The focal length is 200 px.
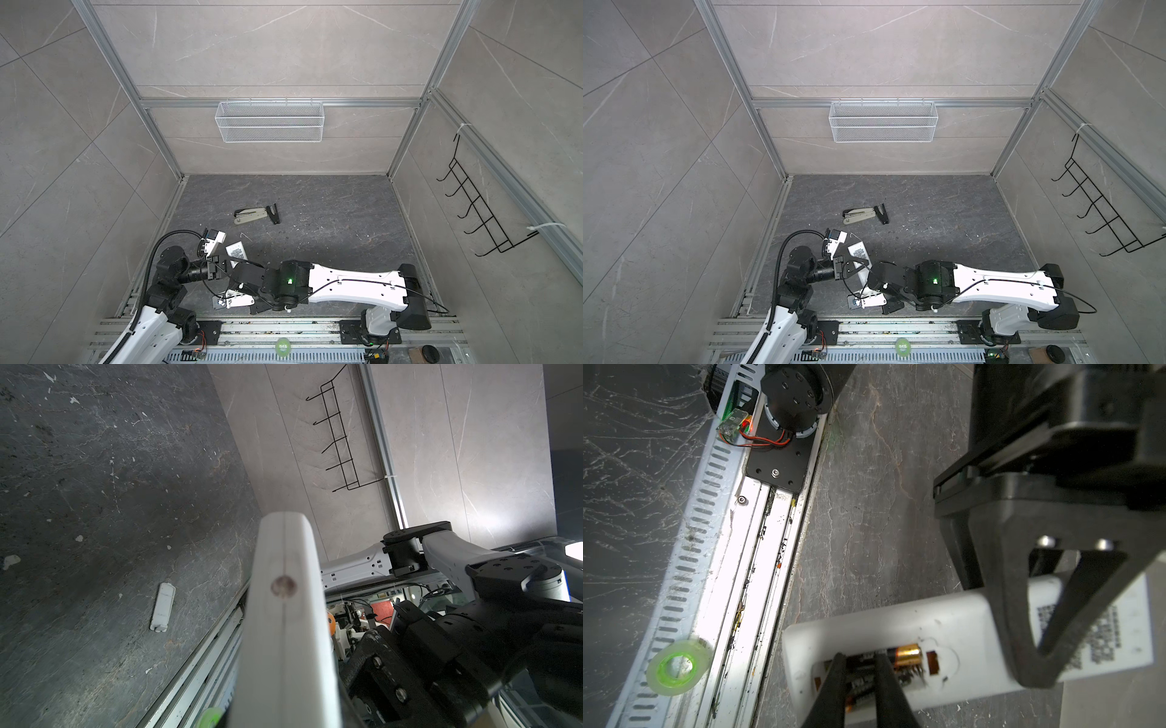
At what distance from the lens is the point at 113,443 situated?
28.7 cm

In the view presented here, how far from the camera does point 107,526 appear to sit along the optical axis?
251mm

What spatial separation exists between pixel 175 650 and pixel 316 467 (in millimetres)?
659

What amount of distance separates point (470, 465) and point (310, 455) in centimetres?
53.3

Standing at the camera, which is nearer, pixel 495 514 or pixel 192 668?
pixel 192 668

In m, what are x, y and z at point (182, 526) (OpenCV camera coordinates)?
(-0.196, -0.016, 0.369)

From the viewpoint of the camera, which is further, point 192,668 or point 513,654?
point 192,668

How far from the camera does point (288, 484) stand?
2.576ft

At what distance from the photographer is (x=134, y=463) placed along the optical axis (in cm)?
31.1

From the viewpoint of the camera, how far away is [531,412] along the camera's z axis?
618 mm

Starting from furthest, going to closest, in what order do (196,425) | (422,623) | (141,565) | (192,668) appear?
(196,425) > (192,668) > (141,565) > (422,623)

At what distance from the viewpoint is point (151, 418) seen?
1.211 feet

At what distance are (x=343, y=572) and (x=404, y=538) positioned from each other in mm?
141

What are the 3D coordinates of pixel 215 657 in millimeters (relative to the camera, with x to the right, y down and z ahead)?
(-131, 197, 353)

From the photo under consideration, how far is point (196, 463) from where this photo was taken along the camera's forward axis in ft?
1.528

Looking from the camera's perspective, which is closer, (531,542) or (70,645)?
(70,645)

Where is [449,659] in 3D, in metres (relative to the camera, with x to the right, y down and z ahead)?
(0.094, 0.069, 0.121)

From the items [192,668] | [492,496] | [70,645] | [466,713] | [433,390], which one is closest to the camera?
[466,713]

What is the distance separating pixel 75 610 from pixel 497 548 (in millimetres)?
1081

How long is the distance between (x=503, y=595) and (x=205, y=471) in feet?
1.777

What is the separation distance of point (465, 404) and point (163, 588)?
93.1 centimetres

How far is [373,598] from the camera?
82.3cm

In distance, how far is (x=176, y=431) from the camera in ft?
1.409
